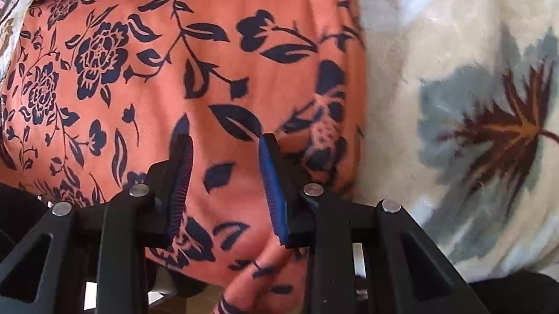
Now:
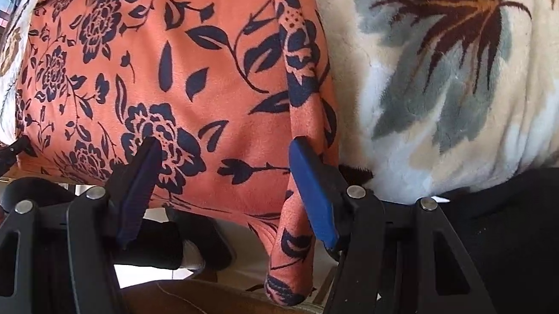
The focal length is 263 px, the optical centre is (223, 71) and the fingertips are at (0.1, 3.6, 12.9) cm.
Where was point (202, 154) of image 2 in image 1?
[213, 248]
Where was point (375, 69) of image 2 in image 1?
[422, 204]
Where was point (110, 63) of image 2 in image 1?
[110, 111]
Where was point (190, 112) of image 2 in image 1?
[205, 205]
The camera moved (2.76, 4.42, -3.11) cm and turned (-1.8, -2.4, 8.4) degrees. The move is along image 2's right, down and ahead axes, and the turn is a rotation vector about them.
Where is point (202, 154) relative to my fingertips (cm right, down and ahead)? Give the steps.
Match in image 1: (213, 248)
Lens distortion: too large to triangulate
Depth by eye ≈ 16.0 cm
Right of the camera ≈ -1.3 cm
Down from the camera ≈ 5.3 cm
From the fingertips = (right, down, depth) - fingertips = (-1.3, 5.3, 16.0) - (0.1, 3.6, 12.9) = (-1.4, 1.7, 3.1) cm
Would the fingertips close on that exact spot? no
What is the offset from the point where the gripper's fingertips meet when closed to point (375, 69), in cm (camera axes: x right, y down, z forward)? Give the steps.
Match in image 1: (422, 204)
Lens distortion: too large to triangulate
Depth by eye ≈ 11.1 cm
Right of the camera ≈ 7.3 cm
Down from the camera ≈ -0.1 cm
From the fingertips = (right, down, depth) - fingertips = (7.3, -0.1, 11.1) - (0.1, 3.6, 12.9) = (7.2, -3.7, -1.8) cm
Would the fingertips close on that exact spot? no
